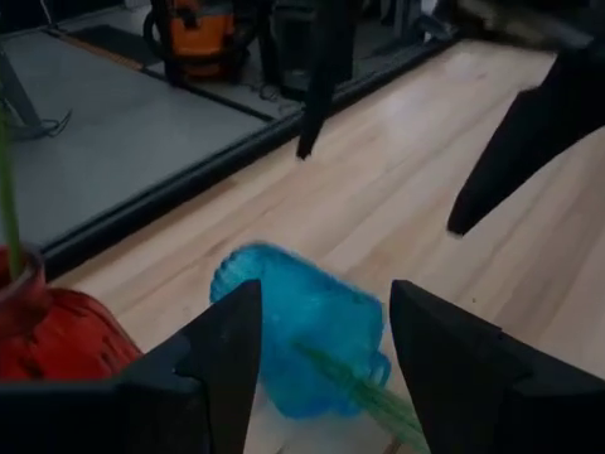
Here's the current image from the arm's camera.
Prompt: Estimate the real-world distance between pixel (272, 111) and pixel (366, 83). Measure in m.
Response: Close to 1.875 m.

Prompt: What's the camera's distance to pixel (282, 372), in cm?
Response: The camera is 17.5 cm from pixel (282, 372).

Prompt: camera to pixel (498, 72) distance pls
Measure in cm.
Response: Depth: 52.8 cm.

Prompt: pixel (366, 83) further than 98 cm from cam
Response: no

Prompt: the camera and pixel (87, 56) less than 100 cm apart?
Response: no

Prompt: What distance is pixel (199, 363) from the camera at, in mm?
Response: The camera is 62 mm from pixel (199, 363).

